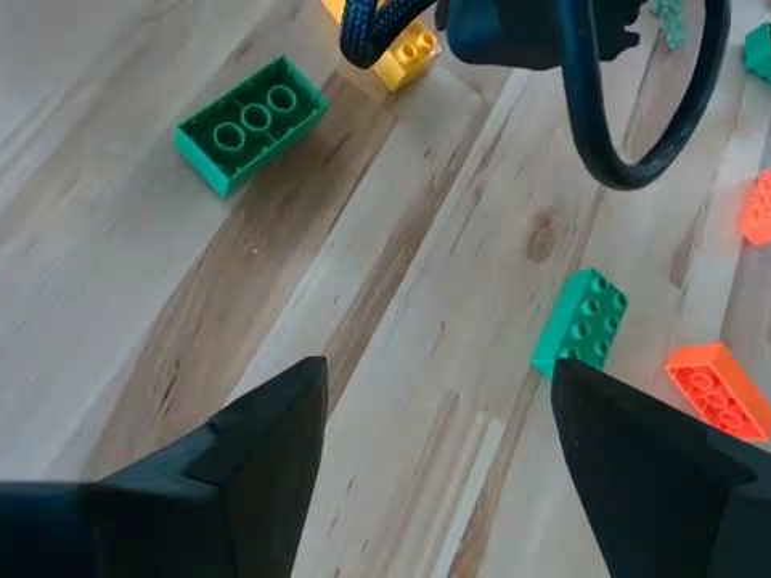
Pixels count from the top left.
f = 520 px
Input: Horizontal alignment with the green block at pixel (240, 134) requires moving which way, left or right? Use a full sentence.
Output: Horizontally, the green block at pixel (240, 134) is offset from the gripper to the left.
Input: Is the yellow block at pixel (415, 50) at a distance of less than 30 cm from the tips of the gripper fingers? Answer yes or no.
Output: yes
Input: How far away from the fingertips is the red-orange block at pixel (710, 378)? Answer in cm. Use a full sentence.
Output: The distance separating the red-orange block at pixel (710, 378) from the fingertips is 27.2 cm.
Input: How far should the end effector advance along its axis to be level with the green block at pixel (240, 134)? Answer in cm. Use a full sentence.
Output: Along the gripper's pointing direction, the green block at pixel (240, 134) lies ahead of the fingertips by 14.1 cm.
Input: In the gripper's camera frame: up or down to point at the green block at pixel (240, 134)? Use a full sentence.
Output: In image space, the end effector points at the green block at pixel (240, 134) after moving up.
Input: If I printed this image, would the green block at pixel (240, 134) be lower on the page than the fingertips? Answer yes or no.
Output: No.
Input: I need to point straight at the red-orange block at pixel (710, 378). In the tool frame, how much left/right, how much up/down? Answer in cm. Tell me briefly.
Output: It's 17.6 cm to the right and 9.9 cm down.
